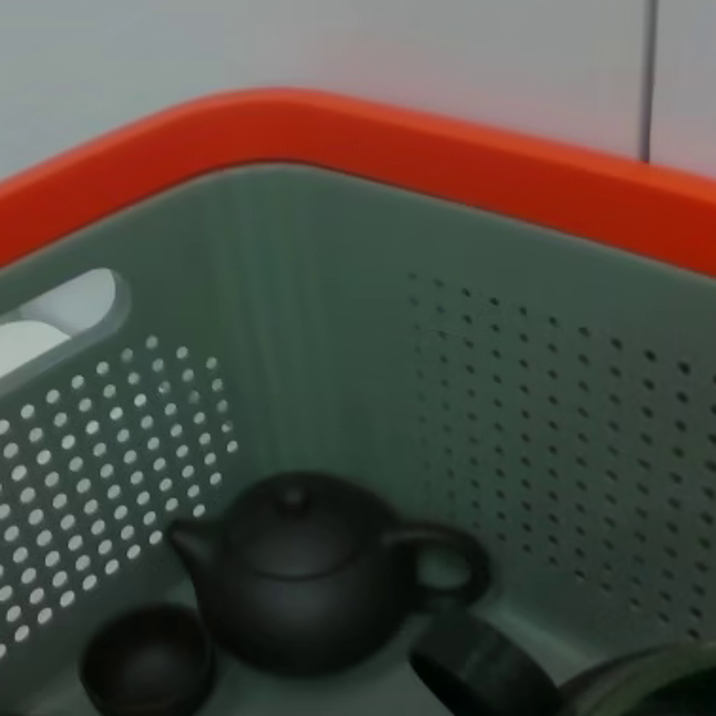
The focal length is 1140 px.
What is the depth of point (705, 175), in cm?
30.7
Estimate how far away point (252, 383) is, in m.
0.45
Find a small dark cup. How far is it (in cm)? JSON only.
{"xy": [150, 667], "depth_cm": 42.6}
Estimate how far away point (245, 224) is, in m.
0.40
